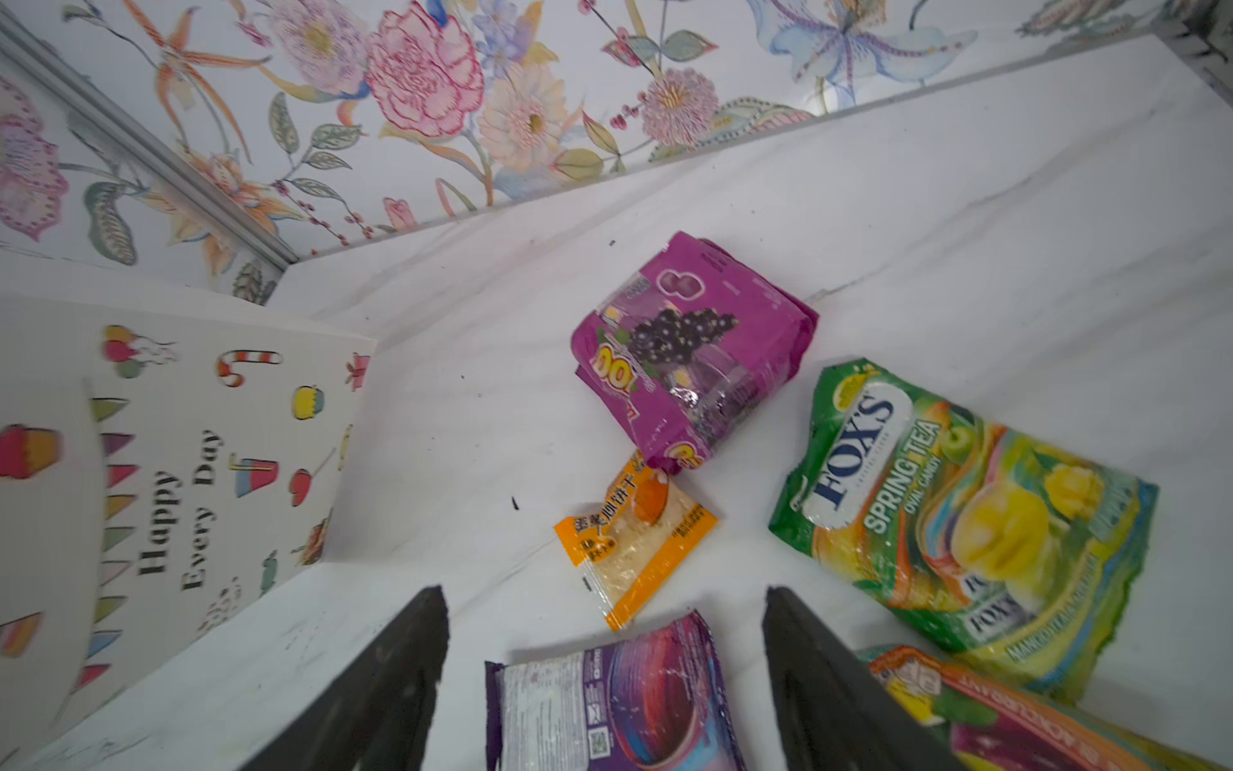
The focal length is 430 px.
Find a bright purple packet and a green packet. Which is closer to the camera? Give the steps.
Bright purple packet: at (691, 344), depth ~ 31.6 cm
Green packet: at (991, 534), depth ~ 22.4 cm
Comparison: 22.4 < 31.6
Closer: green packet
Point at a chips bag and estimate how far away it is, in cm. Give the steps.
Position in the image: (631, 541)
Opposite edges: (584, 582), (674, 483)
Apparent size = sqrt((674 - 584)**2 + (582 - 483)**2) = 134 px
Real size ~ 9.0 cm
Distance = focal length * real size / apparent size = 430 * 9.0 / 134 = 28.9 cm
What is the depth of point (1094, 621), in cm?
20.7
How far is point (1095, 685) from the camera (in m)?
0.207
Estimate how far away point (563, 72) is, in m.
0.505
